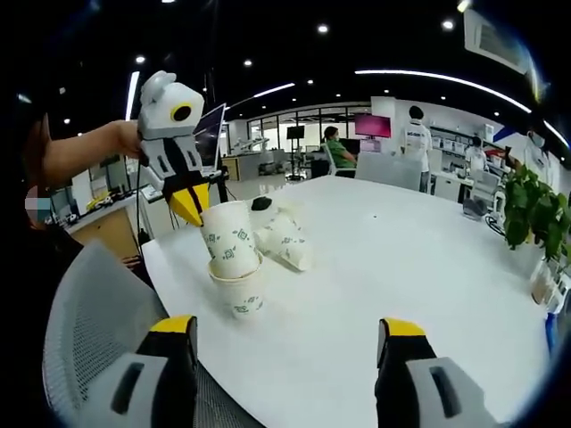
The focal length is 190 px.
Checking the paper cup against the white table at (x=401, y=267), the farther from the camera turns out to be the white table.
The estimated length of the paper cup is 9 cm.
